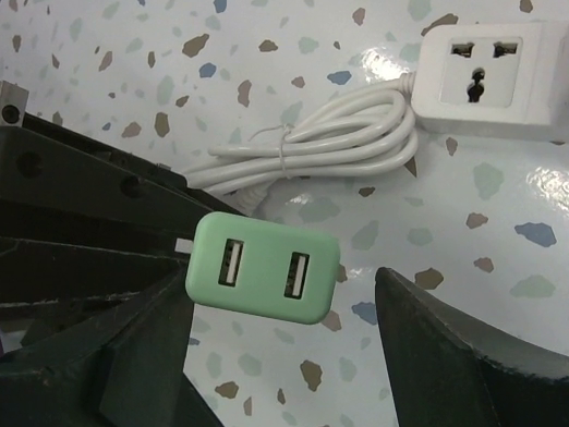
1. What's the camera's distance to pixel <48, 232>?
about 13.9 cm
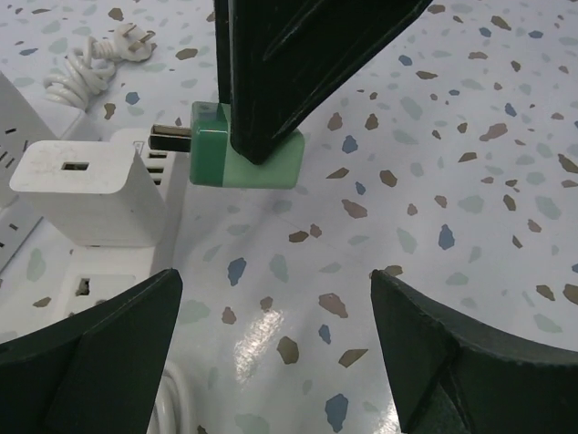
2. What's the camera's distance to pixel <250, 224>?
about 25.1 cm
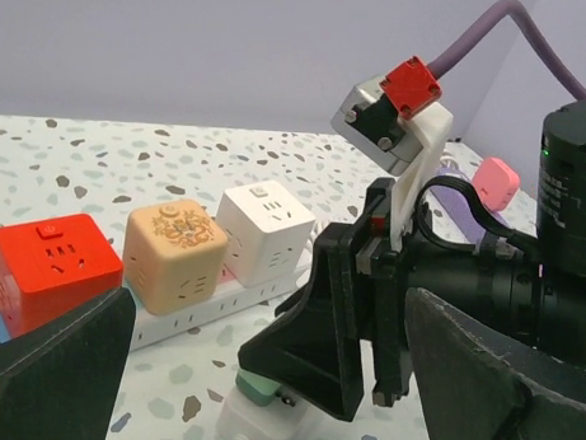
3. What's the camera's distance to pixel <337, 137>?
about 79.2 cm
